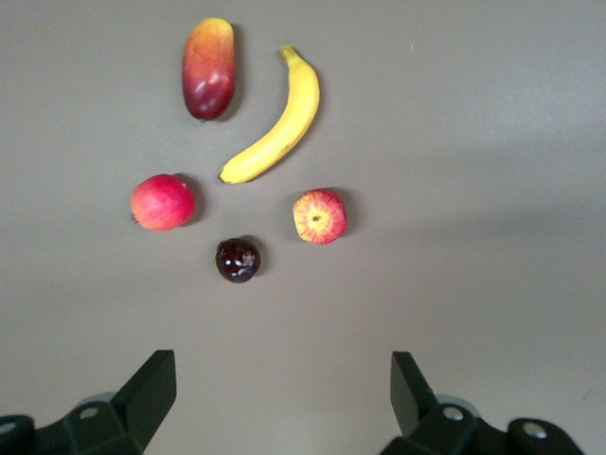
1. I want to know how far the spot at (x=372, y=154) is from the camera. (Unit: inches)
19.0
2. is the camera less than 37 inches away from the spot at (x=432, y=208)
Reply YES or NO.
YES
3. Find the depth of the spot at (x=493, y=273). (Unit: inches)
19.4
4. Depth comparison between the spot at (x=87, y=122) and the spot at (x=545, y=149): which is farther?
spot at (x=87, y=122)
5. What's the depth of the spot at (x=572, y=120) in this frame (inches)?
17.5
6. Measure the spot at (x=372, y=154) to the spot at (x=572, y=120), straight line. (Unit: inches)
9.6
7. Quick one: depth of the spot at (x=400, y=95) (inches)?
18.2
